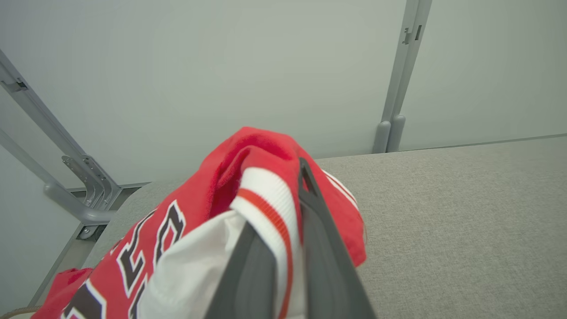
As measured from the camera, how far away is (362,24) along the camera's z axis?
1.564 feet

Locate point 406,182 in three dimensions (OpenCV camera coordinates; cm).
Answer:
(18.7, 4.4, 32.3)

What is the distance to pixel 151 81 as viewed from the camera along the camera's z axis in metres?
0.53

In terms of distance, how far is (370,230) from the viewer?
0.27 m

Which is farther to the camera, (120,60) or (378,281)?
(120,60)

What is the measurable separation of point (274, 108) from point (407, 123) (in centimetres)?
42.6

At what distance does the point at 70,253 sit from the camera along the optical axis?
0.66 metres

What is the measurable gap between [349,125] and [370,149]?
0.456 feet

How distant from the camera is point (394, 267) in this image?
0.769ft

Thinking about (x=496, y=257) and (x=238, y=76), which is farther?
(x=238, y=76)

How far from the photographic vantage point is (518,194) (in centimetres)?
28.4

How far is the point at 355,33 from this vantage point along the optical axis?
19.20 inches

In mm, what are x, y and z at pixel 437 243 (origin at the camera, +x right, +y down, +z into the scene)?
(181, 106, 248)

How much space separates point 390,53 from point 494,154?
1.027 ft

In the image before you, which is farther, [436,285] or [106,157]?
[106,157]

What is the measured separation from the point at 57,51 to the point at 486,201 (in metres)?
0.87

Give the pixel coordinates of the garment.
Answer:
[176,221]

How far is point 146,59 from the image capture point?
1.626 ft
